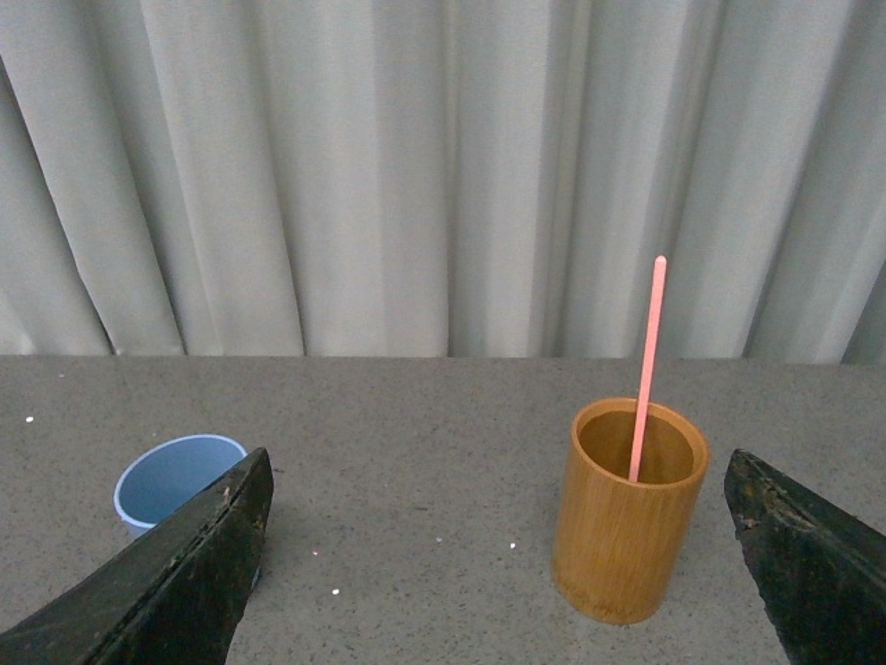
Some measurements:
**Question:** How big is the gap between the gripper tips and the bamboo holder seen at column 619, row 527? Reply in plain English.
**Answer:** The distance separating the bamboo holder from the fingertips is 0.258 m.

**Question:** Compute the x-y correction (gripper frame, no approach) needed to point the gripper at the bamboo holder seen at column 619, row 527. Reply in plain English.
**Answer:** The in-plane displacement from the gripper axis to the bamboo holder seen at column 619, row 527 amounts to 0.095 m to the right and 0.188 m down.

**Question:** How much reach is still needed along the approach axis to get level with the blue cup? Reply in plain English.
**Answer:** To be level with the blue cup, the gripper must still advance 0.191 m.

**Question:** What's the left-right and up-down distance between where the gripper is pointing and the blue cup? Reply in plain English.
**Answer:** To aim the arm at the blue cup, jog it 0.199 m to the left and 0.197 m down.

